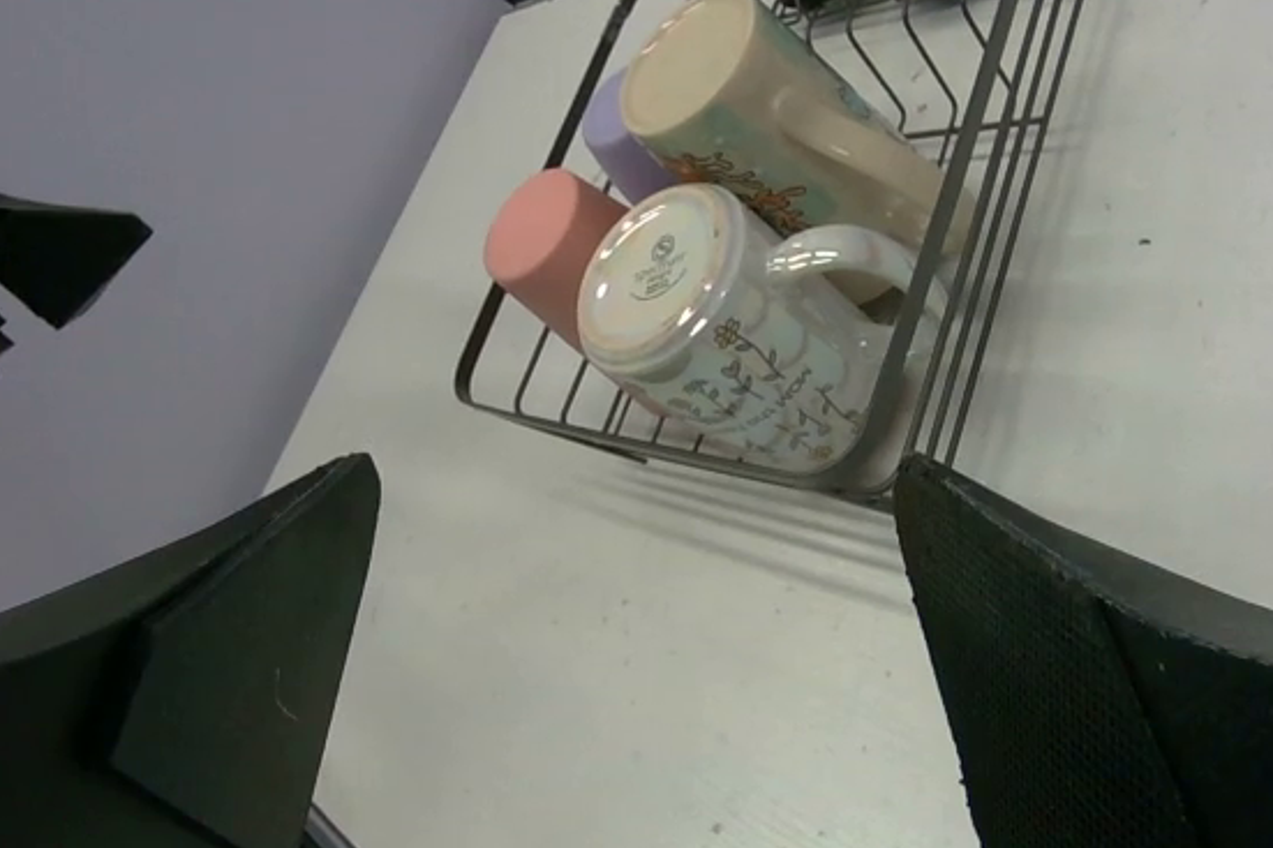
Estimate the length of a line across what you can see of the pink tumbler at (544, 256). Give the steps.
True span ≈ 6.3 cm
Endpoints: (527, 308), (572, 175)
Span in pixels = √((572 - 527)² + (308 - 175)²) = 140 px
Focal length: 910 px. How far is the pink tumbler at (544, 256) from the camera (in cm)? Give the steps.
Depth = focal length × true span / span in pixels = 910 × 6.3 / 140 = 41.0 cm
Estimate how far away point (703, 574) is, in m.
0.452
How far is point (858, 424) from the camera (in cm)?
38.2
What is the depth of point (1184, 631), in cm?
6.9
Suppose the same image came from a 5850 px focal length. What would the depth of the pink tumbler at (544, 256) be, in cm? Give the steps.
Depth = focal length × true span / span in pixels = 5850 × 6.3 / 140 = 263.2 cm
